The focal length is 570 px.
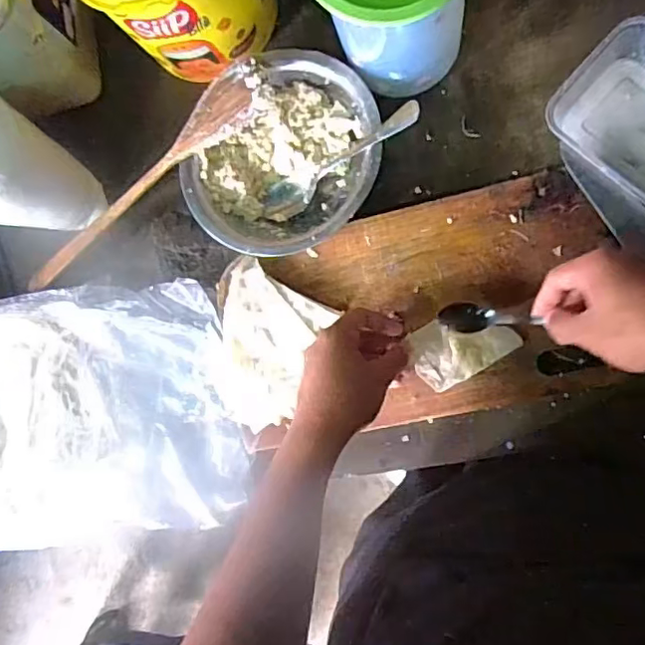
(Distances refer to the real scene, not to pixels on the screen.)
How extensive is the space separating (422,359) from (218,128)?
10.97 inches

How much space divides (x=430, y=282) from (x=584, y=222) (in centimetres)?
14.0

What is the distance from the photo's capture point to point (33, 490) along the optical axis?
22.25 inches

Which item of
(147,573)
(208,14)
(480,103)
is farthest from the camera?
(147,573)

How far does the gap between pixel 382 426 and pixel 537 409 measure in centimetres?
13.9

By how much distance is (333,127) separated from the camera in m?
0.54

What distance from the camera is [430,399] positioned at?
51.6 cm

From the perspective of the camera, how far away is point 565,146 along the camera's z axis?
0.49m

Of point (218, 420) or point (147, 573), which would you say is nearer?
point (218, 420)

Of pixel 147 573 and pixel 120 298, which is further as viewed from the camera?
pixel 147 573

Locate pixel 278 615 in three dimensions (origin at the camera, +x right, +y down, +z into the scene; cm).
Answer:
(-3.0, 20.0, 39.2)

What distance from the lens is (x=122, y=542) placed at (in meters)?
1.46

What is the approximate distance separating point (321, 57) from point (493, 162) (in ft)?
0.61

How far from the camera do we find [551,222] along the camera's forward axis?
501 millimetres

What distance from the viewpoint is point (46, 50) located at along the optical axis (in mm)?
530

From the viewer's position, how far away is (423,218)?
1.705ft

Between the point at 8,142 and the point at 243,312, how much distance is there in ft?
0.84

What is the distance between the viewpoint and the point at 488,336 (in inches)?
19.58

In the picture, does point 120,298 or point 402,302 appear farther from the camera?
point 120,298

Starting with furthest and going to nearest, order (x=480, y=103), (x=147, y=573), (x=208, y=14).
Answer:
(x=147, y=573) > (x=480, y=103) > (x=208, y=14)

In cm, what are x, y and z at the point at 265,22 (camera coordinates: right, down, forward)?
(-5.5, -29.0, 55.6)

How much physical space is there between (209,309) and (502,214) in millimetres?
286

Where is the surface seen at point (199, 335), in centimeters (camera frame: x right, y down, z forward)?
(-11.9, 1.3, 55.5)
